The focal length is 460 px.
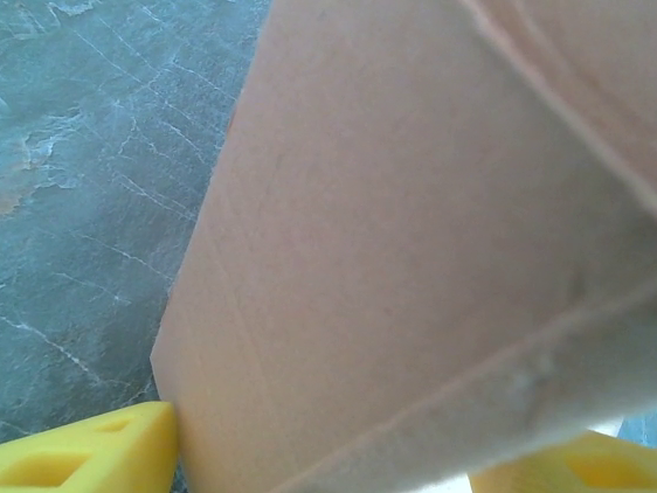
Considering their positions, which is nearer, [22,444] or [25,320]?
[22,444]

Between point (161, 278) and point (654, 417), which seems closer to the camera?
point (161, 278)

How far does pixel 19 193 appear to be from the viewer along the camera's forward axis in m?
0.106

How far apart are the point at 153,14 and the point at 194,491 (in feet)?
0.466

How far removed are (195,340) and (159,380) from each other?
0.028 metres

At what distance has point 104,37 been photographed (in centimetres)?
13.5

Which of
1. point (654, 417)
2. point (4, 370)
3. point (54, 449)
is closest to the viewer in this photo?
point (54, 449)

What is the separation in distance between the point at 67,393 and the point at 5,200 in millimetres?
47

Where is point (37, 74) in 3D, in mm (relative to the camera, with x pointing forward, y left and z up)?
(119, 77, 46)

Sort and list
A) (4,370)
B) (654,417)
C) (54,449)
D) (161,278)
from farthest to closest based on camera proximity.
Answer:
(654,417) > (161,278) > (4,370) > (54,449)

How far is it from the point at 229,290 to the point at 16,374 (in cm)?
5.9

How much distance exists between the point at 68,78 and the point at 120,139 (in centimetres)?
2.1

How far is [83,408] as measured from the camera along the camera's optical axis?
98 millimetres

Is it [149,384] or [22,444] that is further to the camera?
[149,384]

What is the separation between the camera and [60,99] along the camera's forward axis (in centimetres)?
12.0

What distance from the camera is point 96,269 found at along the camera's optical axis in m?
0.110

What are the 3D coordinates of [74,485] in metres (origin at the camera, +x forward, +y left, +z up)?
(0.059, 0.034, -0.032)

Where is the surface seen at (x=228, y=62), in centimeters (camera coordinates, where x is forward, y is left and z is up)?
(16.1, 3.5, 6.5)

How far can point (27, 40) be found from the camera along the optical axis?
0.396 ft

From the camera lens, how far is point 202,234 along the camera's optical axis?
7.5 centimetres

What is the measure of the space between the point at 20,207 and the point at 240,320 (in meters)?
0.072

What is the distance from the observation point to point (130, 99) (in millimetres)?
133

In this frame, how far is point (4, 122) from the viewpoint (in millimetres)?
110
